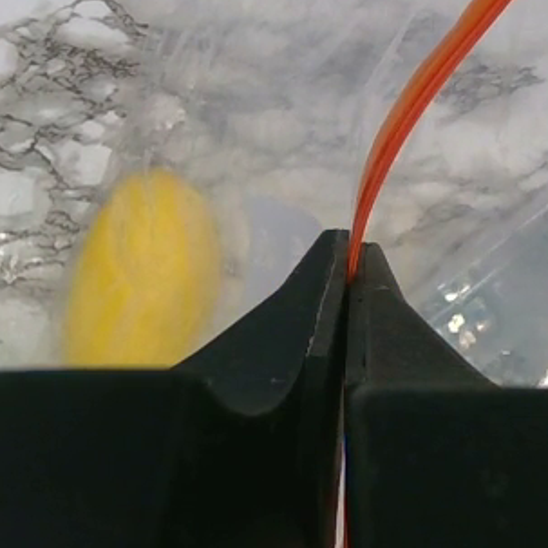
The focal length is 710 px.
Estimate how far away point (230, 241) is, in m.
0.371
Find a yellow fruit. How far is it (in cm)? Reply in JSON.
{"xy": [145, 283], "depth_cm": 30.7}
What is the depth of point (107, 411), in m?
0.032
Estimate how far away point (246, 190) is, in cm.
37.6
